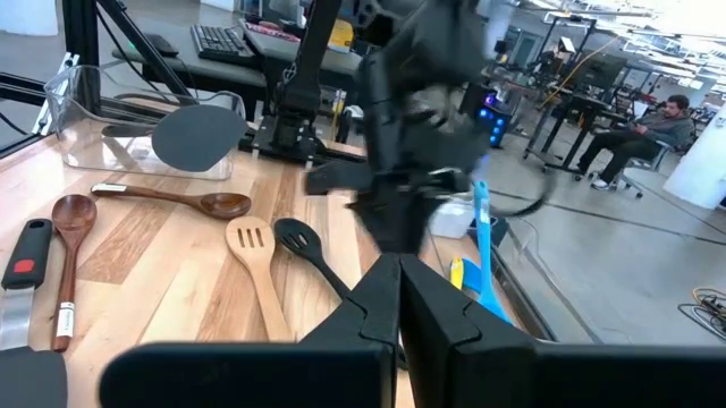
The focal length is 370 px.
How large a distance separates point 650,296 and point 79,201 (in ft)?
10.836

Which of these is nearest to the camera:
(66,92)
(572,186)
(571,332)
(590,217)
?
(66,92)

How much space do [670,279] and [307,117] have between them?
11.599 feet

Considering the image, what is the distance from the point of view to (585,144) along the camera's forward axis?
4698 millimetres

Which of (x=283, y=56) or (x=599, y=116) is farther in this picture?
(x=599, y=116)

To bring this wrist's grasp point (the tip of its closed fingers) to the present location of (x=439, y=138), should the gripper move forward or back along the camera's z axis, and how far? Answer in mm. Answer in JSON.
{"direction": "forward", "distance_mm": 197}

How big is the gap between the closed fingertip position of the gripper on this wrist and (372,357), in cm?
7.5

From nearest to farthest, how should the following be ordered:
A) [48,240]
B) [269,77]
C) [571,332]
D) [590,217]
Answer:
[48,240], [269,77], [571,332], [590,217]

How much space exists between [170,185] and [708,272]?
4454mm

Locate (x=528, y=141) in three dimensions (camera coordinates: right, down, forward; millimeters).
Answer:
(2296, -893, 5129)

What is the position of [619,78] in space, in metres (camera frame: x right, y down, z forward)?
(3.206, -1.580, 4.575)

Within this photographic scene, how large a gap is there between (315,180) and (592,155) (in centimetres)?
516.5

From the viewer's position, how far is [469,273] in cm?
53.6

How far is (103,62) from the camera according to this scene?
0.649 m

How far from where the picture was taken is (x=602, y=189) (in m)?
4.662

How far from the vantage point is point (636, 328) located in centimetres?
222.6

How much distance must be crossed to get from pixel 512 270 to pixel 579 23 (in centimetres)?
538.9

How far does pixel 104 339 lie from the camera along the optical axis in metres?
0.318

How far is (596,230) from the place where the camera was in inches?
136.25

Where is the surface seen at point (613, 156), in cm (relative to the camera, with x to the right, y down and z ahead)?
(301.7, -58.2, 442.7)

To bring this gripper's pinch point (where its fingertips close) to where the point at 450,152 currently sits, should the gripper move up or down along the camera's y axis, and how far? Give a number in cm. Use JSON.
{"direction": "up", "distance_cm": 6.2}

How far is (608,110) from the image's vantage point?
4561mm

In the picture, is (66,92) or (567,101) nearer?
(66,92)

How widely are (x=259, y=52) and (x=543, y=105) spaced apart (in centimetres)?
475.8

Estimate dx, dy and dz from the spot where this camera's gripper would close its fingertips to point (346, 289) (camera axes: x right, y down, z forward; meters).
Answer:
(-0.031, 0.084, 0.342)

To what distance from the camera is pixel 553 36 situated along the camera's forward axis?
4.733m

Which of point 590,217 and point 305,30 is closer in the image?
point 305,30
